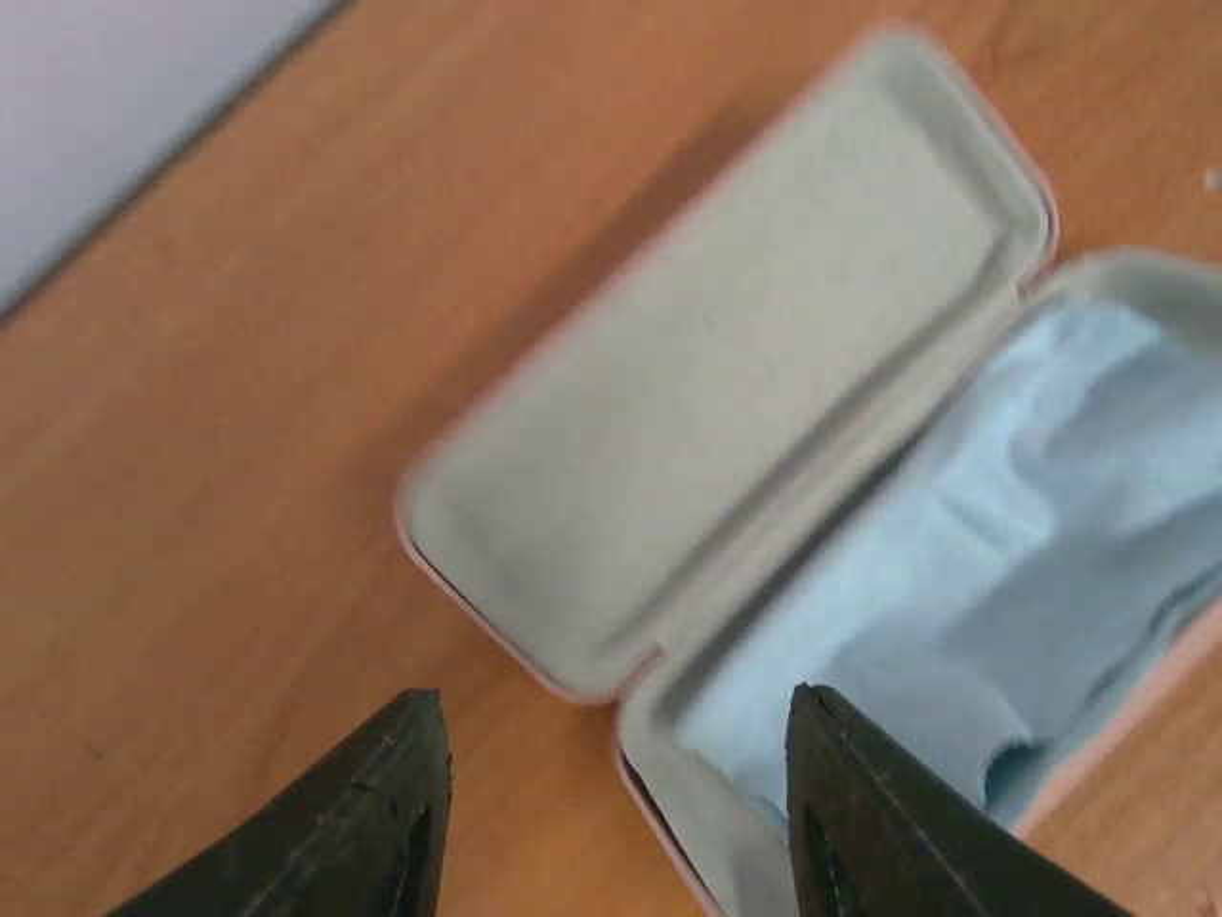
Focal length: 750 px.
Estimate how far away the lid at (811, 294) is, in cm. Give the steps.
Physical size ≈ 16.3 cm
Edge pixels: (479, 612), (994, 120)
Size in the image = √((994 − 479)² + (612 − 120)²) = 712 px
Depth = focal length × physical size ÷ size in the image = 750 × 16.3 ÷ 712 = 17.2 cm
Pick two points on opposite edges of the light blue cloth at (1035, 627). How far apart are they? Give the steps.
Physical size ≈ 5.7 cm
Edge pixels: (881, 488), (1119, 703)
Size in the image = √((1119 − 881)² + (703 − 488)²) = 321 px
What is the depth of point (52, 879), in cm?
20.0
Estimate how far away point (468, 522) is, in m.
0.17
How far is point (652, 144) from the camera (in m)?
0.22
